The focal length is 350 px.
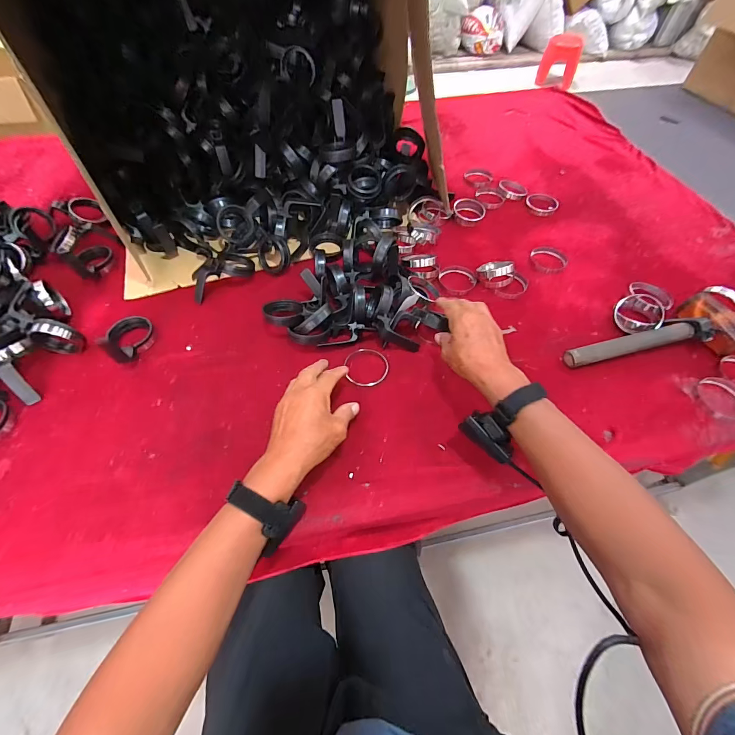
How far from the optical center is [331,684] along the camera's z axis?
0.429m

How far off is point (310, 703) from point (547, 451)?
0.403m

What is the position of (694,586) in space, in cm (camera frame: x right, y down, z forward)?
(23.9, 16.0, 25.5)

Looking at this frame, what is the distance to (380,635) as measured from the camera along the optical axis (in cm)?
44.4

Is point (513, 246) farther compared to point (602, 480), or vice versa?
point (513, 246)

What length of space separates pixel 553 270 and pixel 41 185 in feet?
3.994

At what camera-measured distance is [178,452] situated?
48.3 cm

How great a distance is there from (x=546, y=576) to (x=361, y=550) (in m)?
0.655

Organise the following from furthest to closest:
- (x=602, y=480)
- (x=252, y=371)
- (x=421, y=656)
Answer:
1. (x=252, y=371)
2. (x=421, y=656)
3. (x=602, y=480)

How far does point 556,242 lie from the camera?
70.8 cm

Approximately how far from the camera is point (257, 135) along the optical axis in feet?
2.230

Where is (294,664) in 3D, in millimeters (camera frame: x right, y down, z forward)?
(-90, 363, 427)

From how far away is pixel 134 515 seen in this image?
0.439 m

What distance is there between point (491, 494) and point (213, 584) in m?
0.334

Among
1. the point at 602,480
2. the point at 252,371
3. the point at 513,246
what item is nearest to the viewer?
the point at 602,480

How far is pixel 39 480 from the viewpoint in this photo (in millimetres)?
464

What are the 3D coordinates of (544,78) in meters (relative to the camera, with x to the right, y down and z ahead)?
(1.027, -1.680, 2.029)

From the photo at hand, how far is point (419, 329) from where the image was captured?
23.67 inches

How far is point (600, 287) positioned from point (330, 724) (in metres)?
0.765

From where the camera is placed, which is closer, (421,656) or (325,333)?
(421,656)

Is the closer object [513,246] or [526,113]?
[513,246]

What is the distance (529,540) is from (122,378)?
3.226 feet

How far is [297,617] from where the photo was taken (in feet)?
1.480
